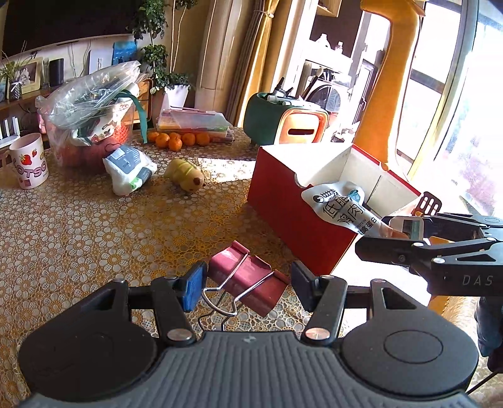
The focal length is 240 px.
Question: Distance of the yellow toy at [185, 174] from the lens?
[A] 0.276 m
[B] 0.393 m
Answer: B

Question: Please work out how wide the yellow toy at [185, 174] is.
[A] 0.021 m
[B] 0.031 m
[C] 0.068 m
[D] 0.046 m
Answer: D

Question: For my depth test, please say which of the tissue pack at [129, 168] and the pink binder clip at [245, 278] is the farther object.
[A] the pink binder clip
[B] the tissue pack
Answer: B

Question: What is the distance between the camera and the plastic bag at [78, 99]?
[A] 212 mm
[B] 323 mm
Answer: B

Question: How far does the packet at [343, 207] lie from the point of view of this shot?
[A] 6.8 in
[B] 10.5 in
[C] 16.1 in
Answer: A

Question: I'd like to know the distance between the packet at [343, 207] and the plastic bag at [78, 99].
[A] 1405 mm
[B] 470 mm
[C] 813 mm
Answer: B

